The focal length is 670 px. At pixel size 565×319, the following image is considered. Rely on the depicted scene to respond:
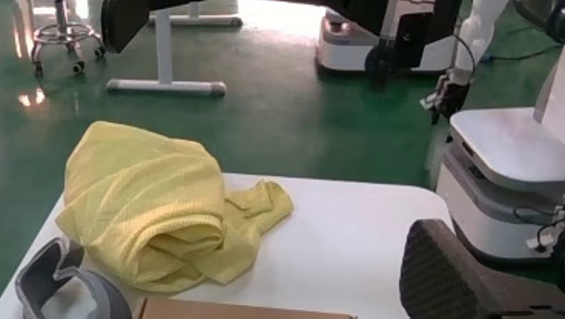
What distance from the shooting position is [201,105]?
255.6 centimetres

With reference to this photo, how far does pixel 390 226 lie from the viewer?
922mm

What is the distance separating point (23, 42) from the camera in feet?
9.660

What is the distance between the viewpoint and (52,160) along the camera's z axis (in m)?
2.066

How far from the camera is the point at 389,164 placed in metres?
2.297

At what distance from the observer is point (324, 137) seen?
2430 millimetres

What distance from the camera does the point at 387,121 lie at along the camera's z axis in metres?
2.593

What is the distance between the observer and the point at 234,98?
8.602ft

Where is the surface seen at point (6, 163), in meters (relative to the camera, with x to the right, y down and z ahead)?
(-0.876, 0.008, 2.020)

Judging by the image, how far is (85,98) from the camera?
2486 millimetres

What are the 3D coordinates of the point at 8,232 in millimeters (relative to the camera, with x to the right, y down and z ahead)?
(-739, 195, 1706)

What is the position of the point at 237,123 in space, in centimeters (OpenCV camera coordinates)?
(-17.1, -12.9, 244.1)
